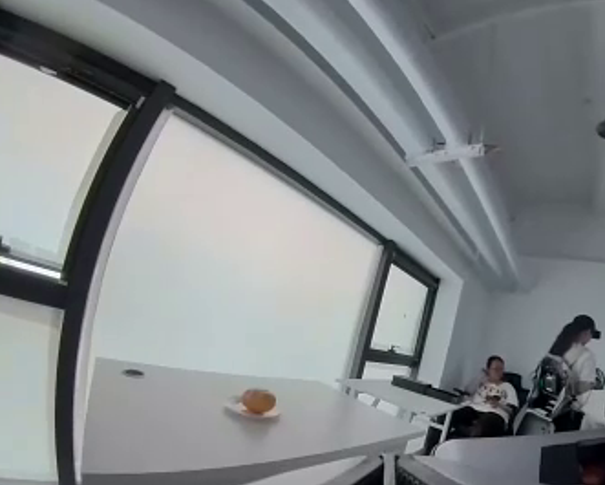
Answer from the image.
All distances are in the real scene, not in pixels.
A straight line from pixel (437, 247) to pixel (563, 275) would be 189 cm long.
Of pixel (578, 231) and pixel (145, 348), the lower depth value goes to pixel (145, 348).
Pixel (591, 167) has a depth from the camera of 188 cm.
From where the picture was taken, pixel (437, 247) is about 193 cm away.
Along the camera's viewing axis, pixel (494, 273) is 237 cm out.
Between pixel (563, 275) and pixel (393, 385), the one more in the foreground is pixel (393, 385).
